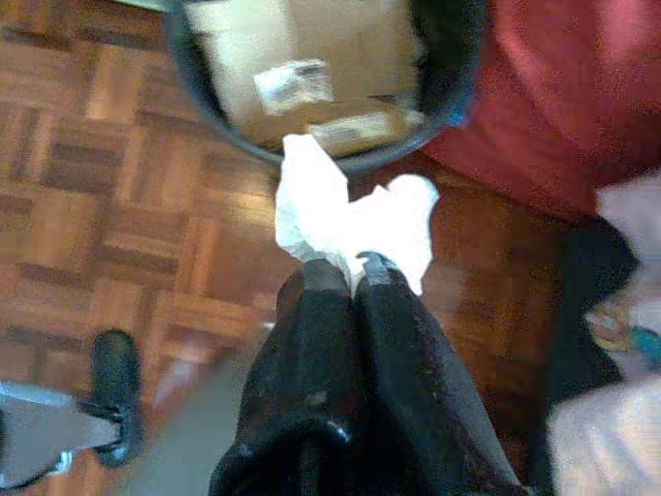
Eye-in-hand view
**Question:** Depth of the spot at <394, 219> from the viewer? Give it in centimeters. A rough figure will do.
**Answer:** 11 cm

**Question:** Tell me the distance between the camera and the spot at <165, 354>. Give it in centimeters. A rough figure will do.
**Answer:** 64 cm

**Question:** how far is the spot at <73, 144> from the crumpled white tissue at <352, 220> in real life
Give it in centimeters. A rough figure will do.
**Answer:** 72 cm

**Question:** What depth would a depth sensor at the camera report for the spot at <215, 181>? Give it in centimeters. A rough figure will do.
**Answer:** 65 cm

